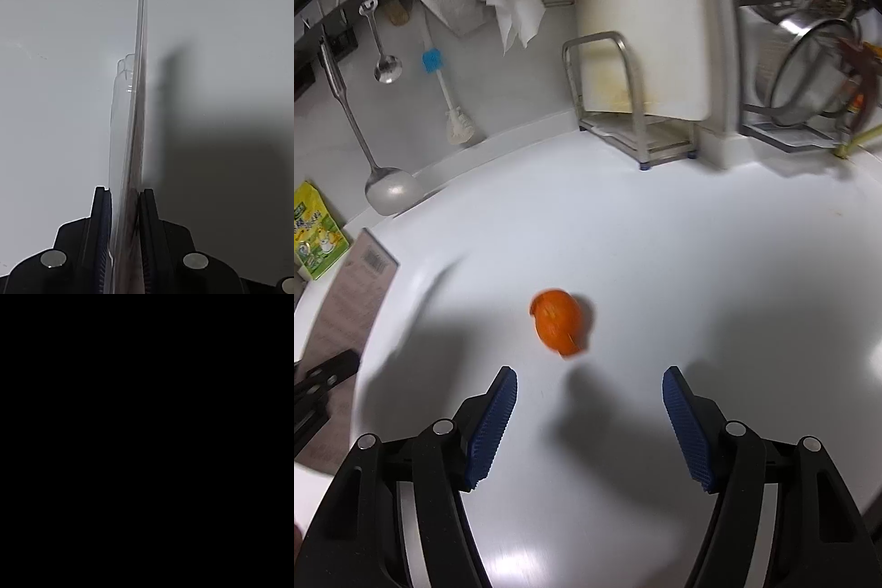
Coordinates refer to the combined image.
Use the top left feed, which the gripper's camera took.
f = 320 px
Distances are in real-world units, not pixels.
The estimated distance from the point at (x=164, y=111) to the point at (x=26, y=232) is 105 mm.
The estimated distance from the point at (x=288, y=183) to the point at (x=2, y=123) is 175 mm.
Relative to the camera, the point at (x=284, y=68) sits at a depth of 206 mm.
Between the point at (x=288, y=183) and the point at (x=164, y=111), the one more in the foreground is the point at (x=288, y=183).
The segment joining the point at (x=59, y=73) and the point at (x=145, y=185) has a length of 100 mm.
